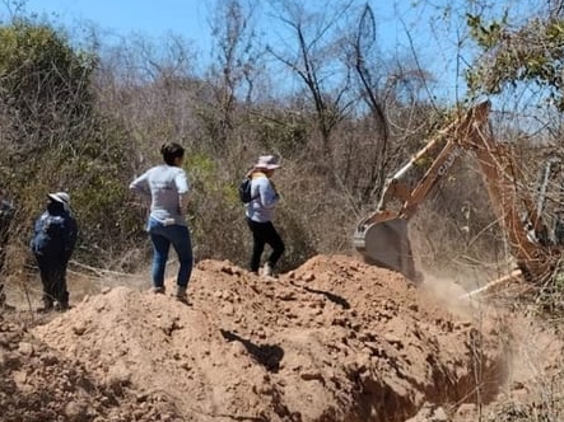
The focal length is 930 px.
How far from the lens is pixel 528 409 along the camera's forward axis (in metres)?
7.00

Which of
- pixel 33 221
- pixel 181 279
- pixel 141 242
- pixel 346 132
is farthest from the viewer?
pixel 346 132

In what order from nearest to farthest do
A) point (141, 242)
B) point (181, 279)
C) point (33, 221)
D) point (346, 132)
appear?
point (181, 279), point (33, 221), point (141, 242), point (346, 132)

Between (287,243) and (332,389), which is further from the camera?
(287,243)

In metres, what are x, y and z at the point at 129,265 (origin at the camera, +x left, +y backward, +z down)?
(2.49, -15.34, 0.88)

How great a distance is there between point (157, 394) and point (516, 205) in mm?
3496

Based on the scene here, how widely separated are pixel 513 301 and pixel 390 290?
2942 millimetres

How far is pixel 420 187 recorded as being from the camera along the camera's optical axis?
1139 centimetres

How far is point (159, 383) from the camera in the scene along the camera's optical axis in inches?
297

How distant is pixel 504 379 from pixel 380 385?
149 cm

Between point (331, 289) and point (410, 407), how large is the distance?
234cm

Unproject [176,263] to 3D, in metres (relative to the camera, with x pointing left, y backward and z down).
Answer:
(1.59, -14.08, 0.79)

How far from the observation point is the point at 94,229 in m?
15.8

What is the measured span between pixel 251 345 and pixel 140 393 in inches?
64.9

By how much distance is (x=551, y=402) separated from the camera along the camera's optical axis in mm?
6234

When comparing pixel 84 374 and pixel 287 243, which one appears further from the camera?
pixel 287 243

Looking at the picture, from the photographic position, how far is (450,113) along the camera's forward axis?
882 cm

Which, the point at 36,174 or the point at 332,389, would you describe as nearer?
the point at 332,389

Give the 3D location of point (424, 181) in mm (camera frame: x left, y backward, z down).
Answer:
(-1748, -11349, -367)

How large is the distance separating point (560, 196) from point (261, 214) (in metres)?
4.71

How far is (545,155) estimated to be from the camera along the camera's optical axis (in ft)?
21.8

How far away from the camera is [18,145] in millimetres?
14868

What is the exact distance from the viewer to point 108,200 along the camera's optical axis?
15.9 m
